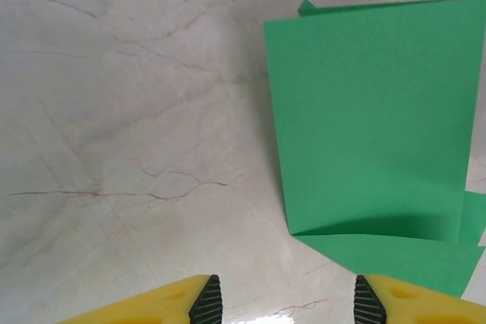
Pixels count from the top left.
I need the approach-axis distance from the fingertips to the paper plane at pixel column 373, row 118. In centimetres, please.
8.8 cm.
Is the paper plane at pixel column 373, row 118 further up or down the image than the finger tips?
Up.
